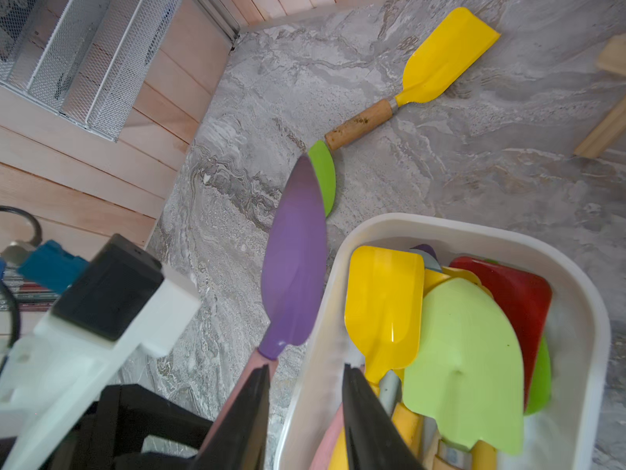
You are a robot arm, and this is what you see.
Which one is less deep in the scene, the point at (364, 206) or the point at (472, 213)?
=> Of the point at (364, 206) and the point at (472, 213), nearest the camera position is the point at (472, 213).
What's the distance to the point at (506, 128) from the camera position, in centimeters?
=> Along the camera's viewing axis, the point at (506, 128) is 24.7 cm out.
What is the true 3D distance from the point at (472, 213) to the point at (506, 128), in centimeters?
=> A string stretched from the point at (472, 213) to the point at (506, 128) would measure 8.1 cm.
Taking depth into account, what's the distance between the point at (364, 206) and the point at (490, 60), in centimeters?
=> A string stretched from the point at (364, 206) to the point at (490, 60) would measure 18.7 cm.
What distance separates the point at (567, 85) from the point at (146, 216), in centimeters?
=> Taking depth into account, the point at (567, 85) and the point at (146, 216) are 70.0 cm apart.
So how far away from us is the point at (413, 233) in this picture, in centimeters?
=> The point at (413, 233) sits 22.3 cm from the camera.
55 cm — is the point at (567, 85) closer than that to the camera?
=> Yes.
